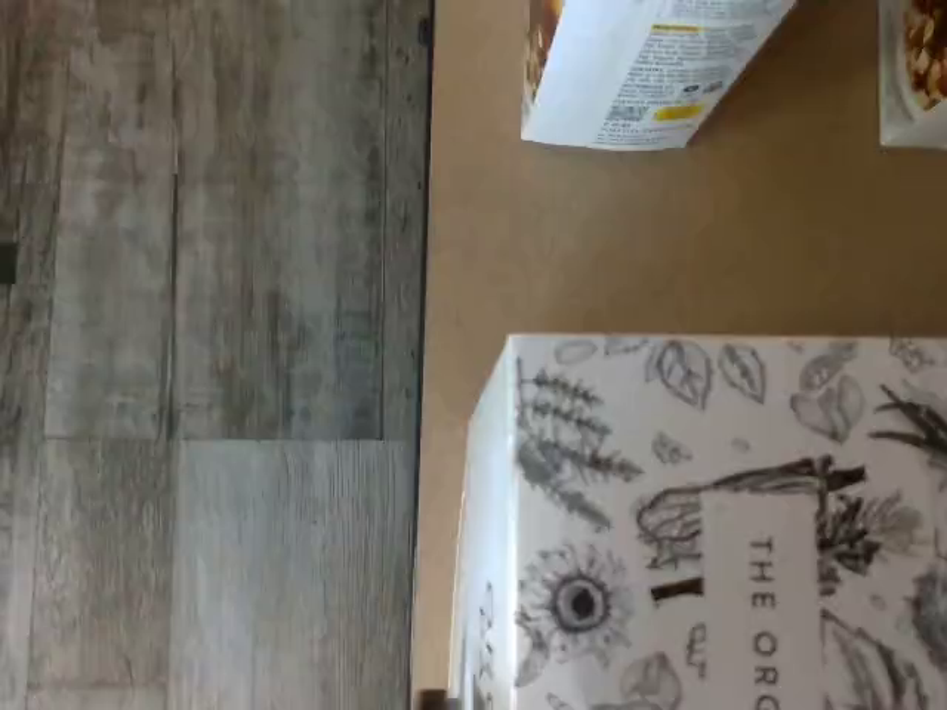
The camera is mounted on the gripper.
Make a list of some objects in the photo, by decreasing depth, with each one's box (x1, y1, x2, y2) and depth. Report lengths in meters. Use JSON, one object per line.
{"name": "white food box", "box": [521, 0, 795, 151], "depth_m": 0.253}
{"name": "white food box", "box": [450, 336, 947, 710], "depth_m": 0.115}

